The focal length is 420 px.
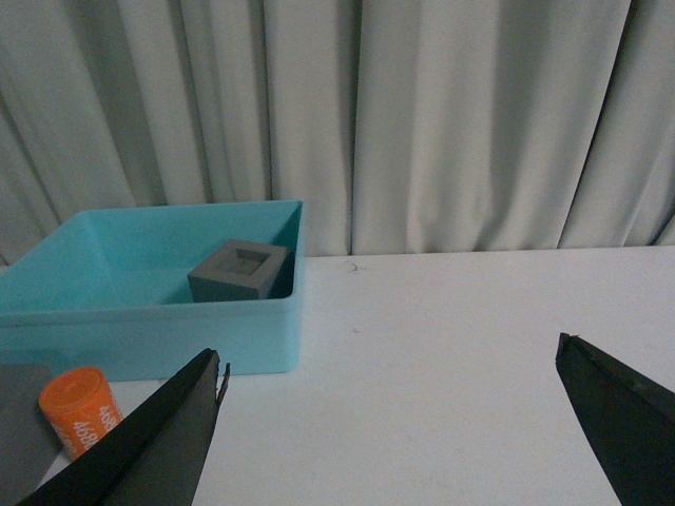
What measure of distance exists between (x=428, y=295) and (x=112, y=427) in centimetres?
38.1

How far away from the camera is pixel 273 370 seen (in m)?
0.438

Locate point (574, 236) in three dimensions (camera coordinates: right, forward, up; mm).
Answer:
(355, 626, 32)

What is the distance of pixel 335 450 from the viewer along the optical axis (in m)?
0.365

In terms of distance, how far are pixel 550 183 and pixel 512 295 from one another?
165 mm

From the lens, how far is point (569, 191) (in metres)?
0.573

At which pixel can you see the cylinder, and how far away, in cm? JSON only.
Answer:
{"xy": [83, 412], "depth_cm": 31.6}

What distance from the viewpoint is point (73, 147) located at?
54.2cm

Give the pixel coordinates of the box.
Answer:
[128, 328]

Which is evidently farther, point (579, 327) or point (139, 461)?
point (579, 327)

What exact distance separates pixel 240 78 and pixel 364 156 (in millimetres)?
177

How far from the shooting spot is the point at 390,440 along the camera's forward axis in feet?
1.221

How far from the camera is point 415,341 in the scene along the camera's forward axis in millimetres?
480

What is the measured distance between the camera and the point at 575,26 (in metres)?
0.455

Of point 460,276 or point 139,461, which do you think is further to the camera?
point 460,276

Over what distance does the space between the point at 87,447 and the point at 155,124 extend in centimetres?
37.0

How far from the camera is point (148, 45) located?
0.472 meters

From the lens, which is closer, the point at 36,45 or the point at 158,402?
the point at 158,402

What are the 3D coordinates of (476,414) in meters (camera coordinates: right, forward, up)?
(0.130, 0.393, -0.147)
